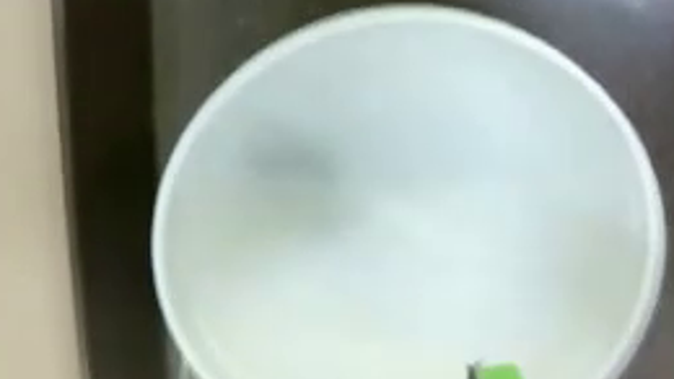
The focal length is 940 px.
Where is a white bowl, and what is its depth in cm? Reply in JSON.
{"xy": [408, 198], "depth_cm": 24.3}
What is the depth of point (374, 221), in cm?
24.8
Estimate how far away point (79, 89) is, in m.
0.23
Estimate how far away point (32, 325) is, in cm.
27.5
